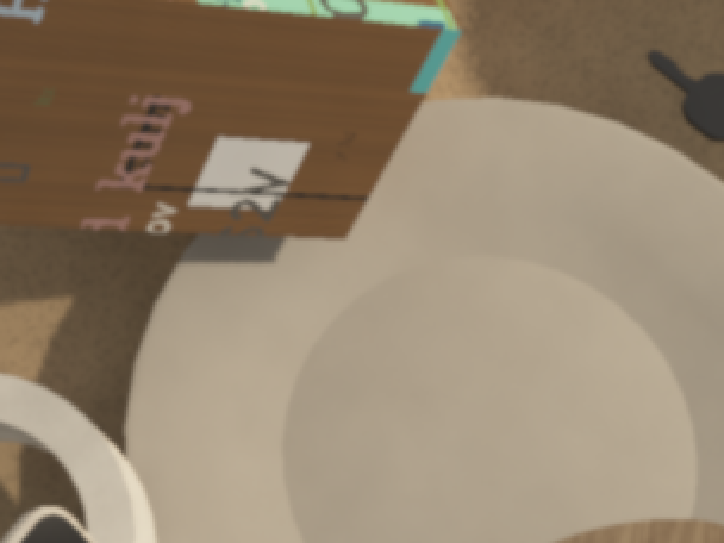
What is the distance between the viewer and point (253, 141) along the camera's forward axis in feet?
1.70

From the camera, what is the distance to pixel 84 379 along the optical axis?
579 millimetres

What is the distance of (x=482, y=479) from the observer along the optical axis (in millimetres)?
575

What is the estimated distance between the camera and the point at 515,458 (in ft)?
1.90

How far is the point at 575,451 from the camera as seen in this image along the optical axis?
1.907 feet

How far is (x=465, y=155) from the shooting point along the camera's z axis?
0.60m

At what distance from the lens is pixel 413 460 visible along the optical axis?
22.66 inches

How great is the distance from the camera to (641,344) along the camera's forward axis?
1.952ft
